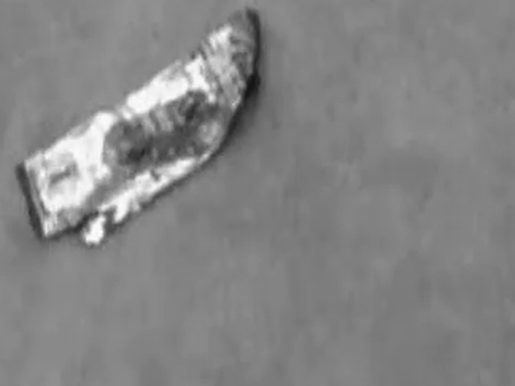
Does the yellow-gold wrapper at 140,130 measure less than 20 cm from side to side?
Yes
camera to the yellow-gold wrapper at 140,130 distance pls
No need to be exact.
The yellow-gold wrapper at 140,130 has a depth from the camera of 58 cm.
